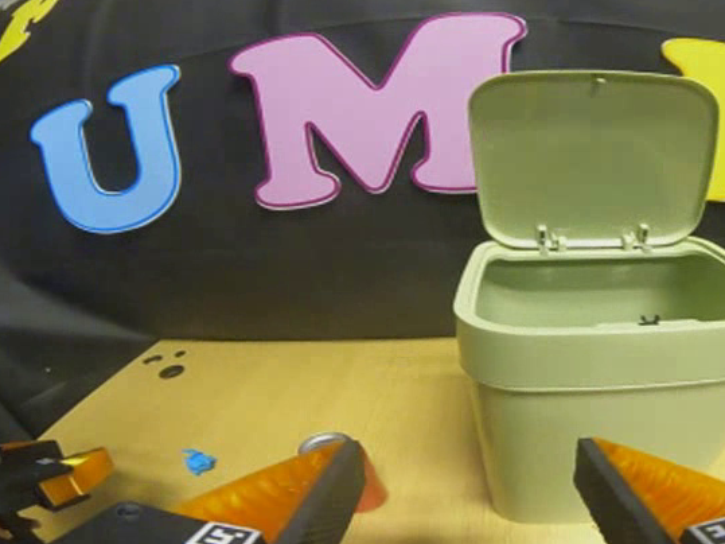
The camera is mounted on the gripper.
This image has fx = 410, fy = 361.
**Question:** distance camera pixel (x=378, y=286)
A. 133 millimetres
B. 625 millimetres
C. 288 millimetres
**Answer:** B

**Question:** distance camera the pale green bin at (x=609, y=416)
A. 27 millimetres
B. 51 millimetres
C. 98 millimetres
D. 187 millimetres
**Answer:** D

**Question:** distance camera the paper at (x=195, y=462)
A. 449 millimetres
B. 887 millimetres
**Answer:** A

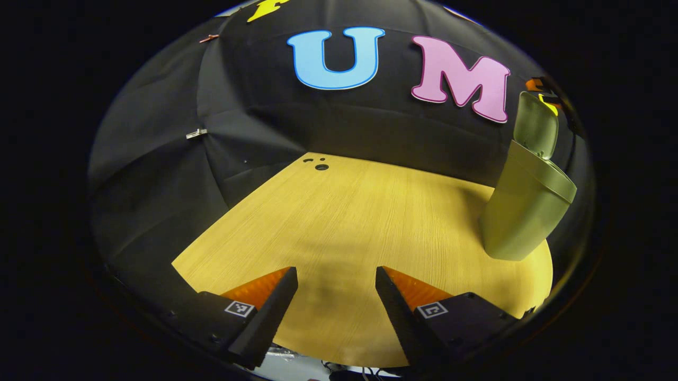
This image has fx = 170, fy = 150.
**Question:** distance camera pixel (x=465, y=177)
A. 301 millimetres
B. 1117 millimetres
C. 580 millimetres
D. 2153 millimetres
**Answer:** C

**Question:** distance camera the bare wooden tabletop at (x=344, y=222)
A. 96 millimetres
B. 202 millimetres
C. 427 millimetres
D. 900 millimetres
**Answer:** C

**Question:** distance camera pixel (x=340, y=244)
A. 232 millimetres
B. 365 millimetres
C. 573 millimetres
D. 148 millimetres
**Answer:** B

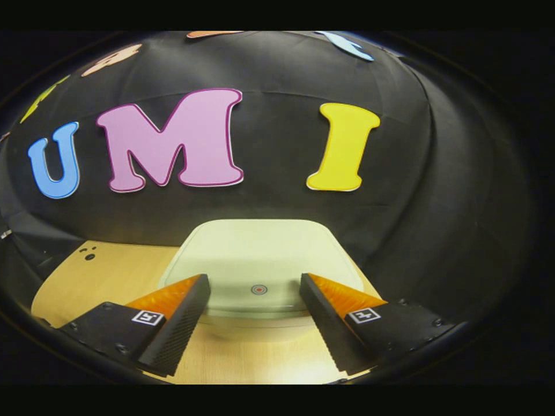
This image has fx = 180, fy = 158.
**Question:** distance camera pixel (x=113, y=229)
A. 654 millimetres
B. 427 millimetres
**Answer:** B

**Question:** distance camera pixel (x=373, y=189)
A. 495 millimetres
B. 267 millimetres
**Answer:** A

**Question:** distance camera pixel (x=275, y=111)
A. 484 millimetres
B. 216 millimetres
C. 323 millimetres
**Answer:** C

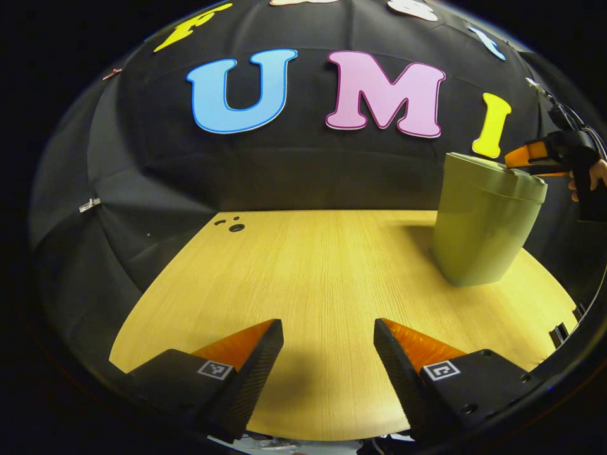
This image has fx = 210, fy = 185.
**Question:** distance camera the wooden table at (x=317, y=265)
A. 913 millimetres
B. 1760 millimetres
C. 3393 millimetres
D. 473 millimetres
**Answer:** D

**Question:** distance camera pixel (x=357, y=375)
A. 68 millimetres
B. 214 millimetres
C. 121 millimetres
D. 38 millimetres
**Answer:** B

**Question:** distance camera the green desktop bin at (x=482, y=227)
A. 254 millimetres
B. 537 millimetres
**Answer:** A

